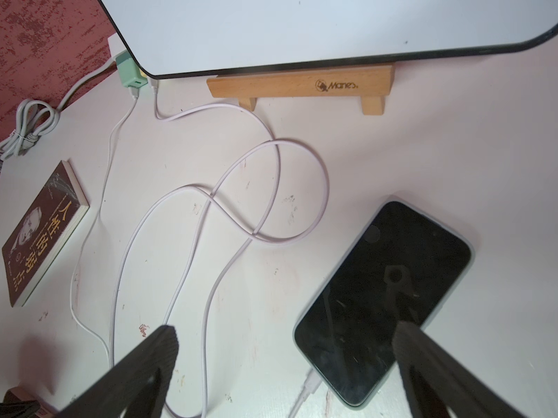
pixel <10, 351> depth estimate - 402 millimetres
sensor-to-pixel <261, 198> distance - 269 millimetres
pixel <68, 27> distance to camera - 422 millimetres
pixel <476, 206> depth value - 183 millimetres
pixel <300, 138> camera range - 267 millimetres
